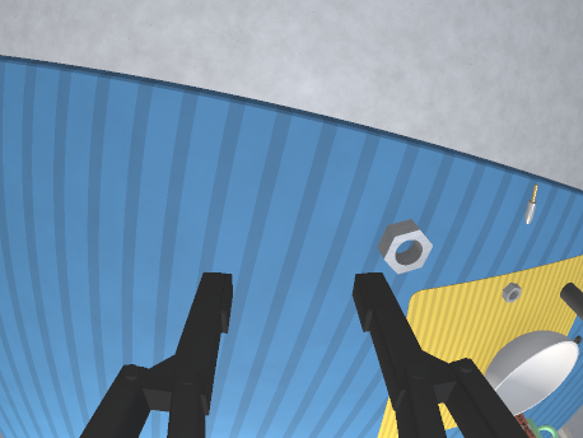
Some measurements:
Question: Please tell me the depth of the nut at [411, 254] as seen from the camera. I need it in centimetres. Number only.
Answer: 31.3

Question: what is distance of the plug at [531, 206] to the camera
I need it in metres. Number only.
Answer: 0.305

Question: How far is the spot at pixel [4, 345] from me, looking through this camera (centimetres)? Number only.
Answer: 36.2

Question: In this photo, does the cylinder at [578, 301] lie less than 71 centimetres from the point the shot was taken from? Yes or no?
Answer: Yes.

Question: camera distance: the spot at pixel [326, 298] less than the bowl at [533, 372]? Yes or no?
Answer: Yes.

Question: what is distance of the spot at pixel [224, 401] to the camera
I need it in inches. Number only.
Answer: 15.9

